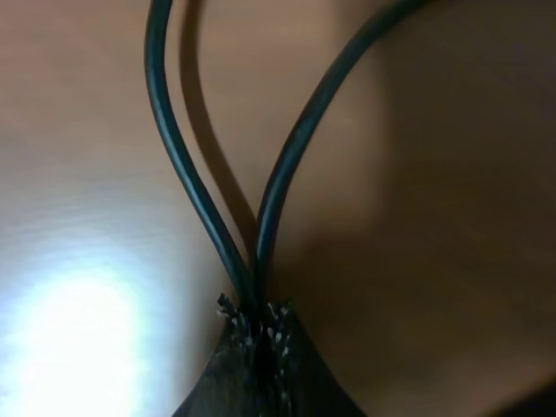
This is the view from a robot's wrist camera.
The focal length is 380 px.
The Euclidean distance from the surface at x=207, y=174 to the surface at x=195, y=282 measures 29 millimeters.
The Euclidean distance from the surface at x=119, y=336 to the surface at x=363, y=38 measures 102 millimeters.
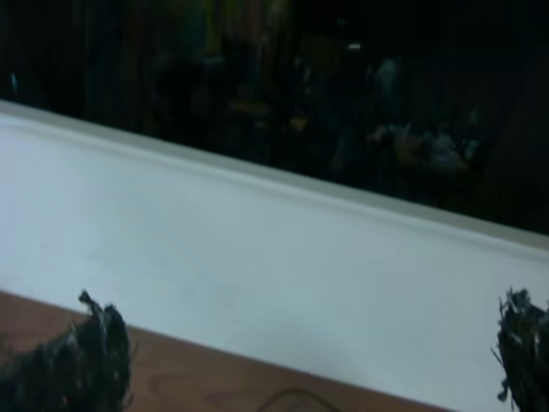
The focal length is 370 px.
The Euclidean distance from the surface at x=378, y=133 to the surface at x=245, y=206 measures 332 millimeters.
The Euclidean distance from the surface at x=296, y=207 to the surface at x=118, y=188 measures 307 millimeters.
